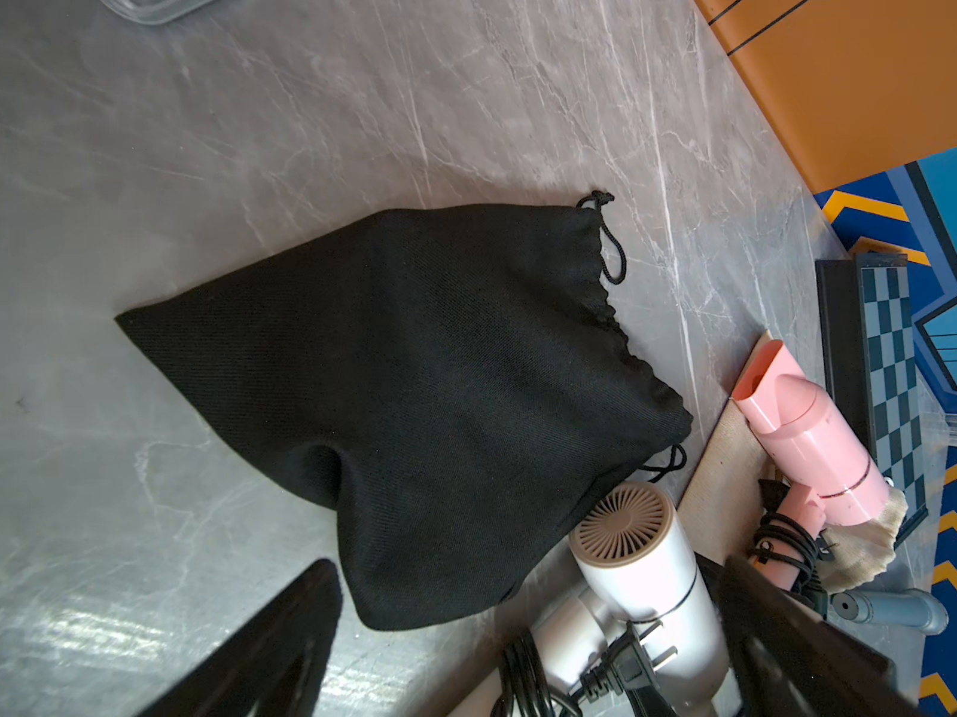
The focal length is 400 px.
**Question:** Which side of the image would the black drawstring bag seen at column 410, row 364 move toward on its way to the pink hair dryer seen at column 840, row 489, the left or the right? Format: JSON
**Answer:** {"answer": "right"}

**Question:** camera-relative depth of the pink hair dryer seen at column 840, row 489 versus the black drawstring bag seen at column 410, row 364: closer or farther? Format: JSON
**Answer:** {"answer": "farther"}

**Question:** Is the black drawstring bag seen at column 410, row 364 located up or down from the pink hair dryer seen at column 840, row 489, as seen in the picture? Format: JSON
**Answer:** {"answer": "up"}

